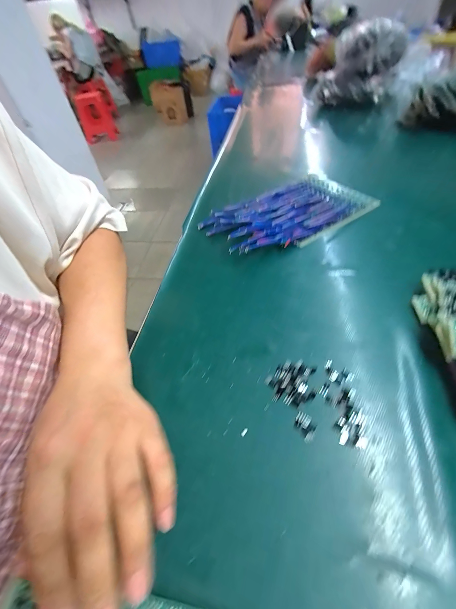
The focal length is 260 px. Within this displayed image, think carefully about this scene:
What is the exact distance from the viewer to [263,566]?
17.9 centimetres

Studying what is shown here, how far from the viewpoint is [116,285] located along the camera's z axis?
11.96 inches

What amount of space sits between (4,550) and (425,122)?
1.139 m

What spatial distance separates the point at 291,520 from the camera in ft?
0.635

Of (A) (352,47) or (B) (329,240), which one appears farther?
(A) (352,47)

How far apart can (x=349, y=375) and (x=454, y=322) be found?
0.358 feet

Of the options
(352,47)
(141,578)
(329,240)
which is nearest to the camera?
(141,578)

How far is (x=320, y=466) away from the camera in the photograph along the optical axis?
214 mm

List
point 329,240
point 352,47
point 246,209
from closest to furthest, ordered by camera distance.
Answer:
point 329,240, point 246,209, point 352,47

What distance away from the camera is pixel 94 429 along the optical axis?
0.570ft

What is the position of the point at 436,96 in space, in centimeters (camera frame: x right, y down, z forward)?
(52.1, -51.8, 65.5)

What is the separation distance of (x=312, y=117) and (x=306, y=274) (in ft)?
3.287

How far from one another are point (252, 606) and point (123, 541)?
9.9 cm

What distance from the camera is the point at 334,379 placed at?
26.2cm

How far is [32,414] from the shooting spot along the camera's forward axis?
0.214 metres

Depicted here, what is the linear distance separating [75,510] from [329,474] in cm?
17.9

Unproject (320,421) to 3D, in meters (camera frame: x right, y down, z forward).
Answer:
(0.084, 0.105, 0.236)

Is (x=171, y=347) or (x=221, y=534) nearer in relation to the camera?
(x=221, y=534)

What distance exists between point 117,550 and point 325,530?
5.53 inches

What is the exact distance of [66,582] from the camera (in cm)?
13.4

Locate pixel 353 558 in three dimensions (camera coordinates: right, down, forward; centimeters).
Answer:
(8.5, 17.1, 17.7)

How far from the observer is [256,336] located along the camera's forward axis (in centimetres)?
30.6

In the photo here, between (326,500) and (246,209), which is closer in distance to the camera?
(326,500)
